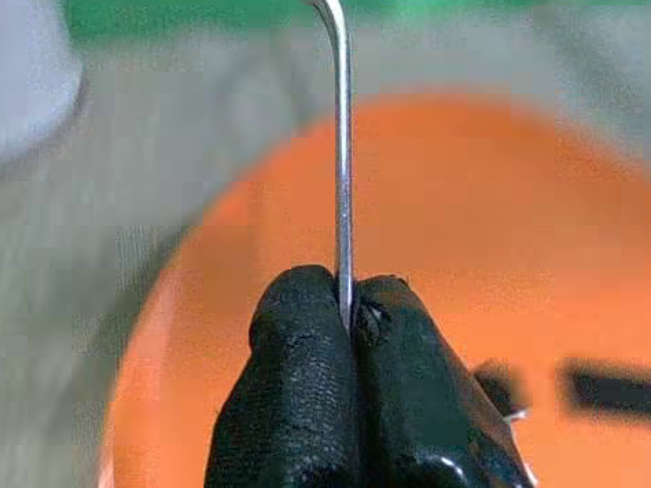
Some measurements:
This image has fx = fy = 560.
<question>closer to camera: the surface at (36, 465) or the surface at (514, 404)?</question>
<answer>The closer one is the surface at (36, 465).</answer>
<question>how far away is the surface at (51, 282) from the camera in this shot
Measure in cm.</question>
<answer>17.9 cm or so.</answer>
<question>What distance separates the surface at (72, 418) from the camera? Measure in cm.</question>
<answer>15.3 cm from the camera.</answer>
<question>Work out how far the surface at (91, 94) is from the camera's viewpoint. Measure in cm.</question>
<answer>Somewhere near 23.9 cm.</answer>
